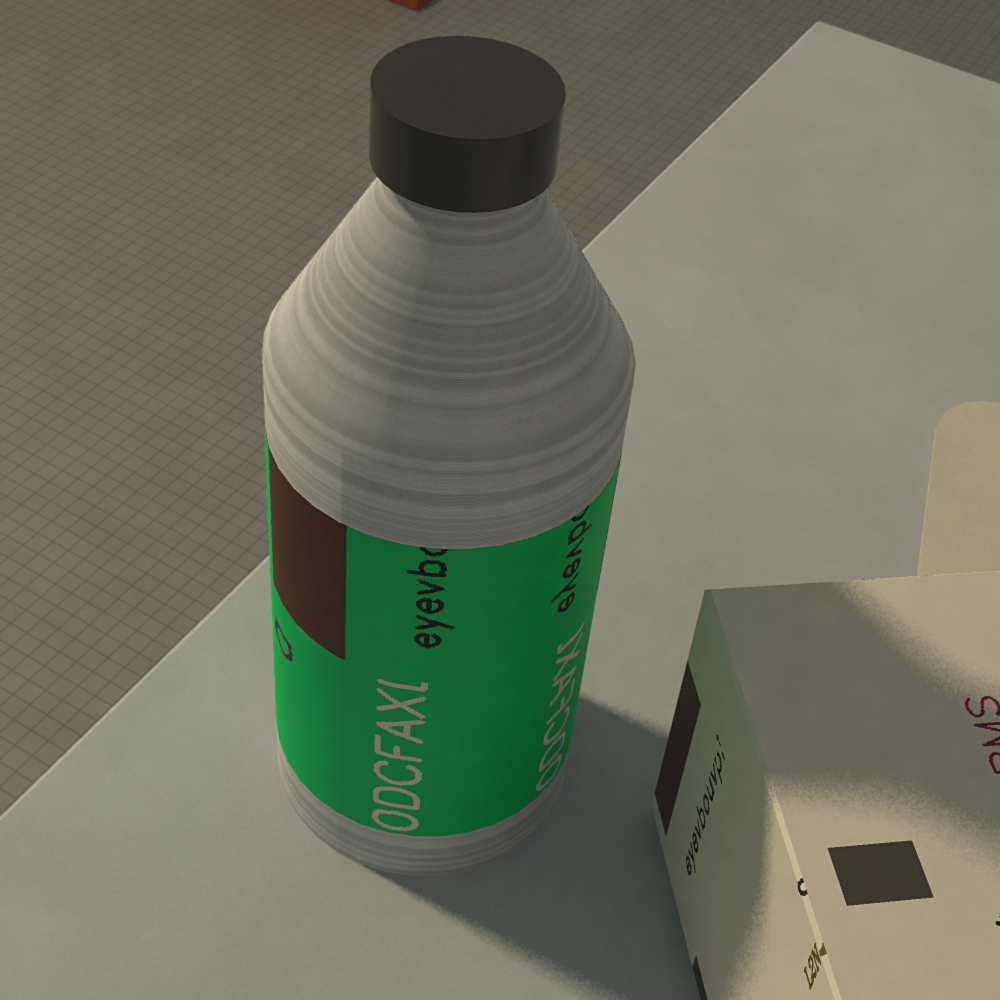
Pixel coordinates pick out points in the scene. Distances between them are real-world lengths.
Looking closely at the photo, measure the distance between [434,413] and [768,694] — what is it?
83 millimetres

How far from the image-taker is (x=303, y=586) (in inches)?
11.59

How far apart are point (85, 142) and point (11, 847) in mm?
1791

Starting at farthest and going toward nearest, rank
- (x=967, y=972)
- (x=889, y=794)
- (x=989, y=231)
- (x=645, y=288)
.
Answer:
(x=989, y=231)
(x=645, y=288)
(x=889, y=794)
(x=967, y=972)

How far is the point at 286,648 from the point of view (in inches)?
12.42

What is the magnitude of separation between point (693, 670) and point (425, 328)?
4.00 inches

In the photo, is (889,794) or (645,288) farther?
(645,288)

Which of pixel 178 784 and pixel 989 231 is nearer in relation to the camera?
pixel 178 784

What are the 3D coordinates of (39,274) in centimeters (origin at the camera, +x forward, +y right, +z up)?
(181.2, -51.9, 25.4)

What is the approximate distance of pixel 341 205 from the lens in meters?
1.95

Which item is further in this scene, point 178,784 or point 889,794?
point 178,784

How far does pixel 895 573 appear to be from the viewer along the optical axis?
1.370ft

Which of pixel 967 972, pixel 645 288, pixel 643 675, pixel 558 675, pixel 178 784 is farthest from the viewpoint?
pixel 645 288

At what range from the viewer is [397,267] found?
0.25 m

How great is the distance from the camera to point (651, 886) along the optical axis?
346mm

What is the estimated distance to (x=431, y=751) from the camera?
31.2cm

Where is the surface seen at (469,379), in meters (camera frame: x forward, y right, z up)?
(0.256, -0.005, 0.019)

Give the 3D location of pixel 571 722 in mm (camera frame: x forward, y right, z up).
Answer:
(340, 15, -47)

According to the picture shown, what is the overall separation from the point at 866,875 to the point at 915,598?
2.56 inches

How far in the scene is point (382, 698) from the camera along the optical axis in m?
0.30

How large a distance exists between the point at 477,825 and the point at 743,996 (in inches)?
2.63

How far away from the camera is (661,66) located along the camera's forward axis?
2.24 metres

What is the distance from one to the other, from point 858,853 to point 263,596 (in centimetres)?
17.8
